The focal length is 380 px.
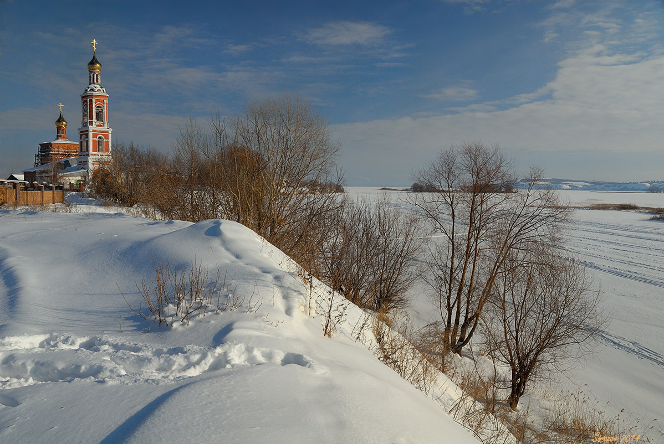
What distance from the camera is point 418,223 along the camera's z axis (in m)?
24.8

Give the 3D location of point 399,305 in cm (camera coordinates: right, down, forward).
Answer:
(354, 435, 2002)

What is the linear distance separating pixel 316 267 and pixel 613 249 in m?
28.8

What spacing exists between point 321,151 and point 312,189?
1299 millimetres

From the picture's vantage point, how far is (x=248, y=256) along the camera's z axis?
21.6 feet

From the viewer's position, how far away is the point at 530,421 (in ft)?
41.4

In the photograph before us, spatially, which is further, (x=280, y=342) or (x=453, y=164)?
(x=453, y=164)

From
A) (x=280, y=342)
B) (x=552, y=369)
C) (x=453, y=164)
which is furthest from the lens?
(x=453, y=164)

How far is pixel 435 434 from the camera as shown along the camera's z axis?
335 centimetres

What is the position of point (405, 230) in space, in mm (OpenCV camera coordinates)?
(4085, 474, 21172)

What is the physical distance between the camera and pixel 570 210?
1833 cm

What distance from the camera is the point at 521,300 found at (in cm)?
1673

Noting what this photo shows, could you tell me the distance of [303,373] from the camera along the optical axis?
3689mm

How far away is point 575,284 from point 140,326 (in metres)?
16.4

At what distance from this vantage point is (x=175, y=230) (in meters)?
8.69

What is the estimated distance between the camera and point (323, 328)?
5.57m

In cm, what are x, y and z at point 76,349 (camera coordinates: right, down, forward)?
(-267, 133, 400)

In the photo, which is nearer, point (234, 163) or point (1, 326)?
point (1, 326)

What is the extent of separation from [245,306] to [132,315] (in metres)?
1.42

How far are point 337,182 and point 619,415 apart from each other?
1192 centimetres

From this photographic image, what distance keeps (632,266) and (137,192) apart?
33006 millimetres

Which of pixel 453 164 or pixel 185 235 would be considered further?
pixel 453 164

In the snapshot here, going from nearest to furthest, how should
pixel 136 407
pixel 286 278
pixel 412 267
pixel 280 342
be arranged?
pixel 136 407 < pixel 280 342 < pixel 286 278 < pixel 412 267
